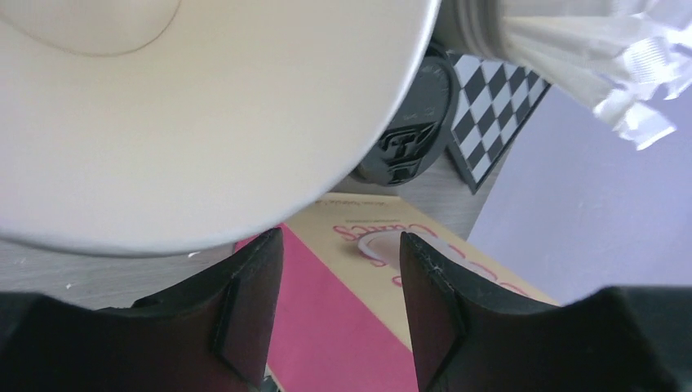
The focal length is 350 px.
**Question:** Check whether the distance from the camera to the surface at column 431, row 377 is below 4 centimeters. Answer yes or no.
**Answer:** no

